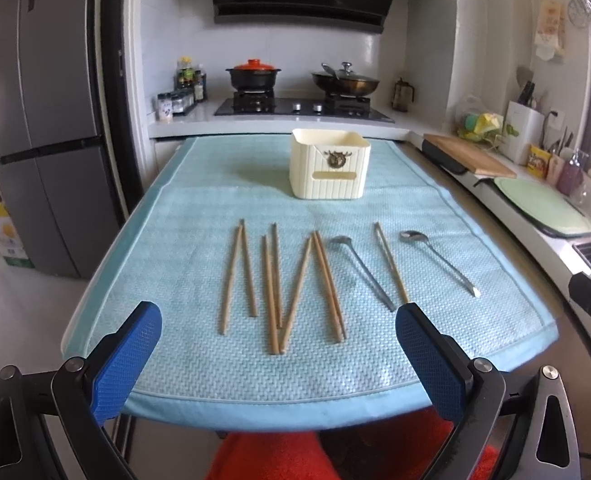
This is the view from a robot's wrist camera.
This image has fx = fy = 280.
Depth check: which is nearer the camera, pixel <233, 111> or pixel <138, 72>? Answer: pixel <138, 72>
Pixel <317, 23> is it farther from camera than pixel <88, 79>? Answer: yes
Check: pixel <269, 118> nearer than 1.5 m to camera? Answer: yes
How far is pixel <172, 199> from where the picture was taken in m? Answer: 0.572 m
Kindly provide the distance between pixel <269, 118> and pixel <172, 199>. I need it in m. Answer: 0.566 m
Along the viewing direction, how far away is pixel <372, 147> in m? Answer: 0.929 m
